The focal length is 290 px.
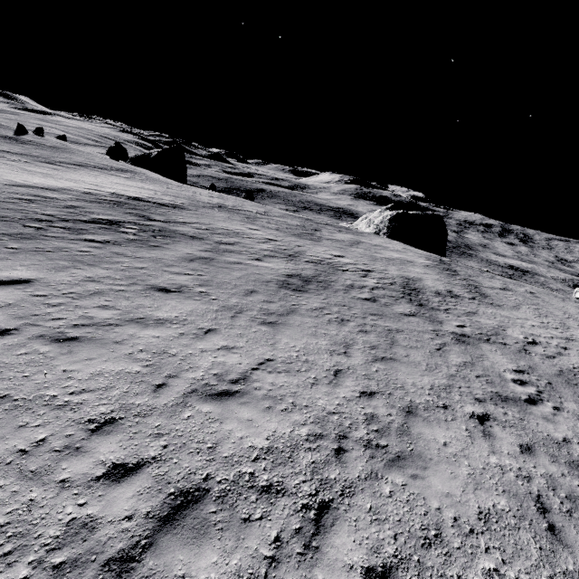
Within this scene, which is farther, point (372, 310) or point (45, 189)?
point (45, 189)

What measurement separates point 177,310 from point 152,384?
3.71 metres

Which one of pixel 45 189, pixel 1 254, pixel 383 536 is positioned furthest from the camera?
pixel 45 189

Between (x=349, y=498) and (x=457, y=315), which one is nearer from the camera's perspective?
(x=349, y=498)

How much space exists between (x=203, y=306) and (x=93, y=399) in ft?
16.7

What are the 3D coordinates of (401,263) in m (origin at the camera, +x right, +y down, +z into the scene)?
(10.15, -2.34, 26.30)

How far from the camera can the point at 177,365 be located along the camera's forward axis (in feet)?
23.8

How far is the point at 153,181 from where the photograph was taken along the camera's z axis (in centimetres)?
3778

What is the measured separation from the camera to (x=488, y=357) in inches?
479

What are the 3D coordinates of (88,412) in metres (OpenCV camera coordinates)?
(-3.81, 2.32, 5.48)

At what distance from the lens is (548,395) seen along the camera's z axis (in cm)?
1028

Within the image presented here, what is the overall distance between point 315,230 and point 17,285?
26.6m

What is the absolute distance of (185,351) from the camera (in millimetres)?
7875

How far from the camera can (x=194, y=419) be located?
5.88 m

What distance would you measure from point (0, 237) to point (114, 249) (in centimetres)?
402

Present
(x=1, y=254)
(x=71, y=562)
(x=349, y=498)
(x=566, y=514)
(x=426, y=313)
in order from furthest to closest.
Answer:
(x=426, y=313) → (x=1, y=254) → (x=566, y=514) → (x=349, y=498) → (x=71, y=562)

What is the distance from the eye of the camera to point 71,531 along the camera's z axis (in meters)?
3.79

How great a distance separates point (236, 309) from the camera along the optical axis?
10906 mm

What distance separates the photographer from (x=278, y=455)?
5.55 m

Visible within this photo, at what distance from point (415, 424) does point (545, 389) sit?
282 inches

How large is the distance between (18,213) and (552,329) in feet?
102

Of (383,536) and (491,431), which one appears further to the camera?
(491,431)

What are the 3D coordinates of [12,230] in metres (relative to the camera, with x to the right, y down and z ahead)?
(-12.29, -2.63, 12.83)
